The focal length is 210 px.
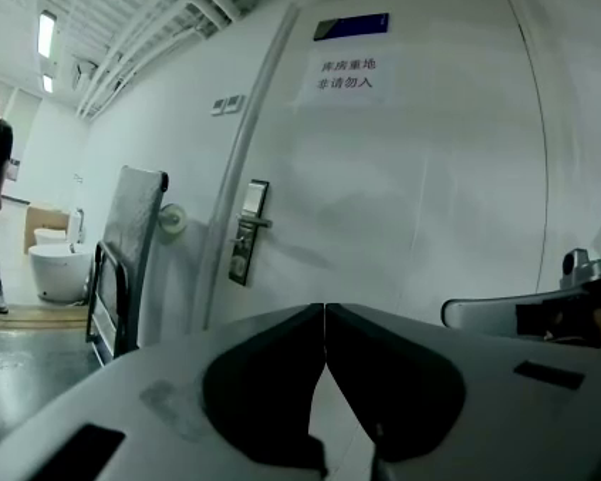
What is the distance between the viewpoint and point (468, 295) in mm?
393

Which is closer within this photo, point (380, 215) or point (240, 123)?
point (380, 215)

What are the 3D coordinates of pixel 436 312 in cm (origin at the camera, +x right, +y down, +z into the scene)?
(29.4, 16.9, 42.3)

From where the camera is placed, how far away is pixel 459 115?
39.0 centimetres

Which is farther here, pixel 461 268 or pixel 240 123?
pixel 240 123

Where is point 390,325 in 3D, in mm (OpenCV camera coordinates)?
(35, 35, 83)

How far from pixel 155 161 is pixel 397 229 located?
4.448 ft

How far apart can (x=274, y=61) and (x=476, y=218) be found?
0.884 meters

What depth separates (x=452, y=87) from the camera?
39.0cm

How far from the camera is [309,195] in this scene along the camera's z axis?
0.578 metres

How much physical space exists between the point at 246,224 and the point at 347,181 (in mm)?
335

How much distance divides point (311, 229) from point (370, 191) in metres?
0.182

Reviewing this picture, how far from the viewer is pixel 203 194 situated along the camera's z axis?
2.783ft

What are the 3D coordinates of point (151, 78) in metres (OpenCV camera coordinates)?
(-1.502, -1.472, 1.497)

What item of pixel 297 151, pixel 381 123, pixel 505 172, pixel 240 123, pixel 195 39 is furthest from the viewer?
pixel 195 39

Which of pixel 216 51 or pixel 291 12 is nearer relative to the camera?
pixel 291 12

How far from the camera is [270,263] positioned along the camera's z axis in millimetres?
627

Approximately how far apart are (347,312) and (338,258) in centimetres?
43.4

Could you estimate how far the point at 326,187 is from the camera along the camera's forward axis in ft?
1.822

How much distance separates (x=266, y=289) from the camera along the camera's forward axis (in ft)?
2.072

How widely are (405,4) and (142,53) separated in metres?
2.370

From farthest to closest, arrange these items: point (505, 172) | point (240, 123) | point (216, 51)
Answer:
1. point (216, 51)
2. point (240, 123)
3. point (505, 172)

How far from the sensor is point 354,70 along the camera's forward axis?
51.8 cm
